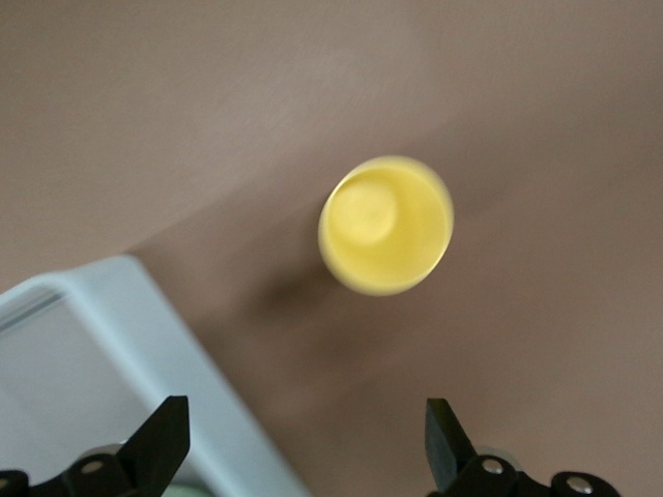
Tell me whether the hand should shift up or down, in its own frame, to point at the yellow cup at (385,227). up
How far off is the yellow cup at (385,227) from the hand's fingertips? around 17.7 cm
